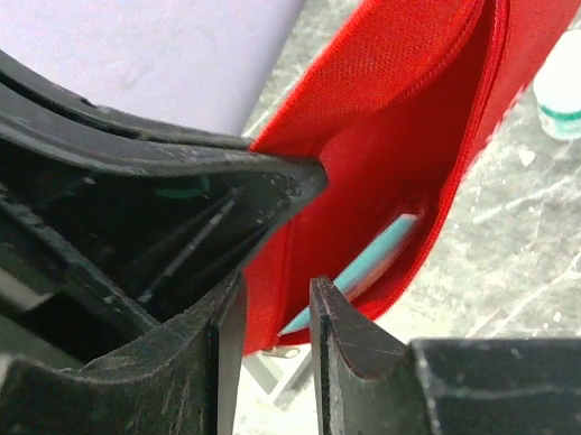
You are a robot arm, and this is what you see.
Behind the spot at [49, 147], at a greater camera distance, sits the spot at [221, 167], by 2.9 centimetres.
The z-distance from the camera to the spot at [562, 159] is 36.2 centimetres.
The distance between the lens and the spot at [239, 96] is 57.3 centimetres.
